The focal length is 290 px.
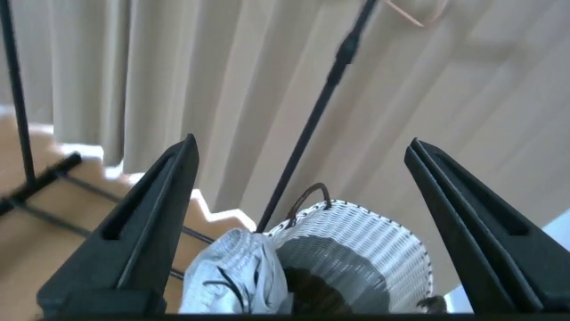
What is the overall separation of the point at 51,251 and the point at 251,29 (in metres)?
0.80

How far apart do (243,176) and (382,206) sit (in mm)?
509

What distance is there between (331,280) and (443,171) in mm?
799

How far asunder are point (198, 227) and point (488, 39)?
0.99 m

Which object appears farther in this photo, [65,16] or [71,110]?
[71,110]

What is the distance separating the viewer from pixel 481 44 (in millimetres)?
696

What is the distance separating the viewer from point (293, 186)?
1.02 m

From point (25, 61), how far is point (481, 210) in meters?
1.21

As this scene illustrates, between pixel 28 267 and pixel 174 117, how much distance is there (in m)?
0.55

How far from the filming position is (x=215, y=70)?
798 millimetres

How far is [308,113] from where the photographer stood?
84.7cm

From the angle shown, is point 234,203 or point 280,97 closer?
point 280,97

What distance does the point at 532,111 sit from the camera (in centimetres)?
76.6

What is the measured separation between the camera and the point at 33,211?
2.757 feet

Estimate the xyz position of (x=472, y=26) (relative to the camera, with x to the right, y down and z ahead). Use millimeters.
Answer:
(447, -321, 677)

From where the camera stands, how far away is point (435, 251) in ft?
3.48

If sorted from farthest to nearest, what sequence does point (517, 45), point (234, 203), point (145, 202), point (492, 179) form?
point (234, 203) → point (492, 179) → point (517, 45) → point (145, 202)

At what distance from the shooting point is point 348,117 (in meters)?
0.84

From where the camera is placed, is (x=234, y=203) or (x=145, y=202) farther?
(x=234, y=203)

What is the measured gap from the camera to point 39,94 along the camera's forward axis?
0.96 metres

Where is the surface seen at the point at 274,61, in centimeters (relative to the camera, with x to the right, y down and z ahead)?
(-2.2, -26.6, 77.0)

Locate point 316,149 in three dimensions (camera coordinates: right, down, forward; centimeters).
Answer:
(10.5, -4.0, 91.4)

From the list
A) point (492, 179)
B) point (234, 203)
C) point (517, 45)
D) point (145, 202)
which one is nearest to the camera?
point (145, 202)
